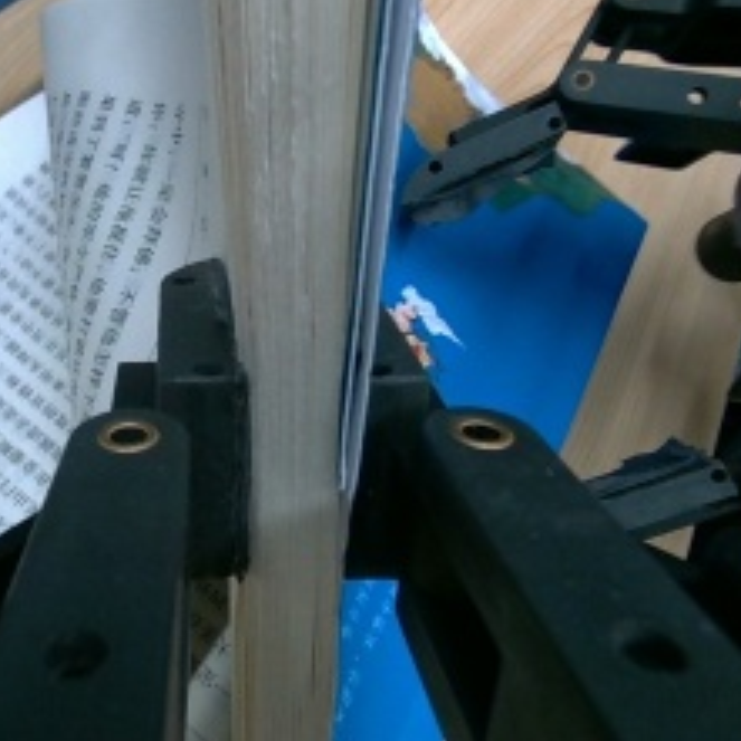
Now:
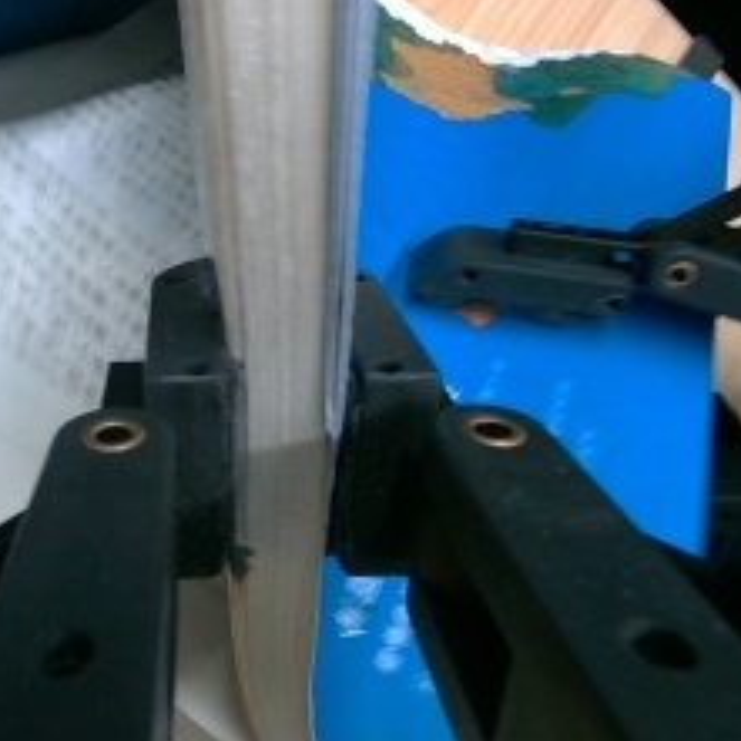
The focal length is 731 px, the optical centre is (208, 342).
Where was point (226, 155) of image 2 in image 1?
moved
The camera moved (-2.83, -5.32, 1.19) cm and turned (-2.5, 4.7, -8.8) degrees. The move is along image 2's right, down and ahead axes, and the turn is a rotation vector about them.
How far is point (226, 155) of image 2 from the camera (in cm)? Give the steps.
Same point in image 1: it moved, so can't triangulate
Depth by eye ≈ 7.7 cm
